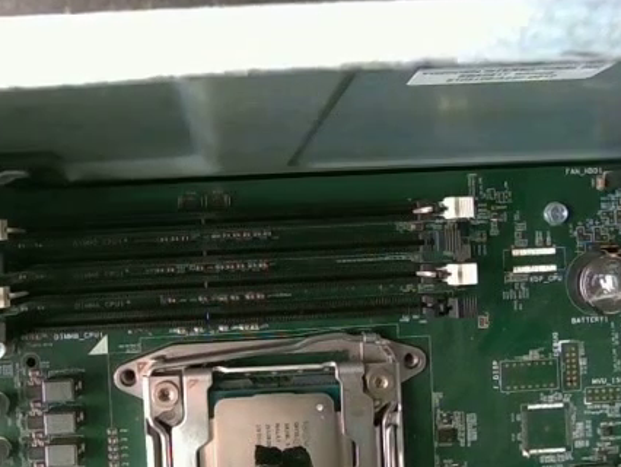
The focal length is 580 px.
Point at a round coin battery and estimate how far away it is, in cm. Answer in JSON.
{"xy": [601, 282], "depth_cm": 18.9}
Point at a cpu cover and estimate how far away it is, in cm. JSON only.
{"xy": [365, 384], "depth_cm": 18.6}
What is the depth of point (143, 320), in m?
0.189
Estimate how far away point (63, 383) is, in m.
0.182
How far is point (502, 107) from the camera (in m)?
0.112
